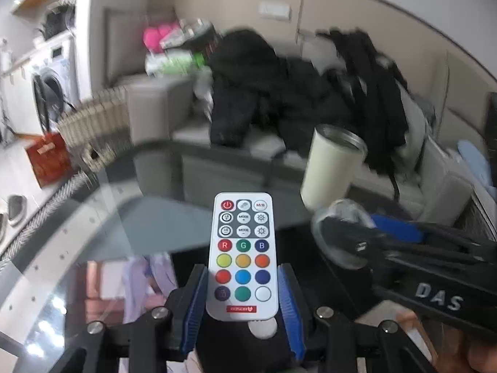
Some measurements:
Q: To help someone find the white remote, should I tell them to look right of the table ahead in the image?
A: yes
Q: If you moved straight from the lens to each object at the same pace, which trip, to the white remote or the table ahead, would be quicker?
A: the white remote
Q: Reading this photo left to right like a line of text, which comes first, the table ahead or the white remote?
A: the table ahead
